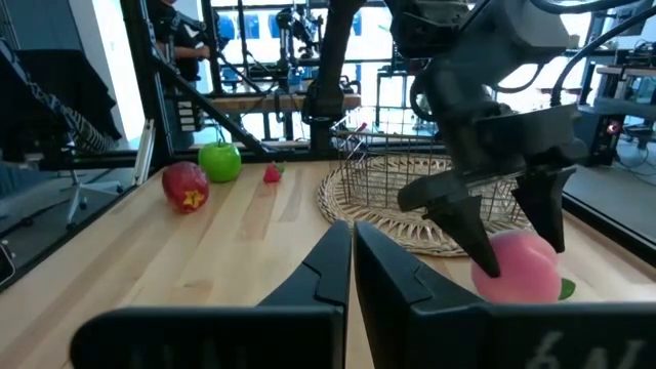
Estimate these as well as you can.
The range from the camera to the green apple at x=219, y=158 is 0.62 m.
The estimated width of the green apple at x=219, y=158 is 0.07 m.
